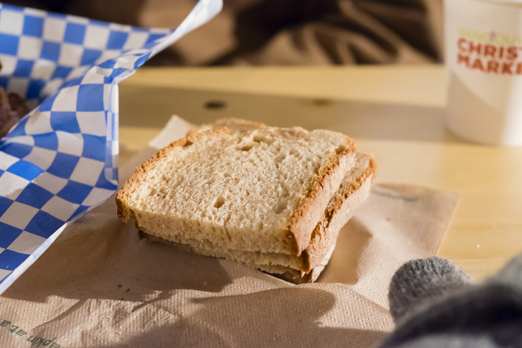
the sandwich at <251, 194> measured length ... 11.5 cm
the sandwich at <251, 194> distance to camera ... 31.3 cm
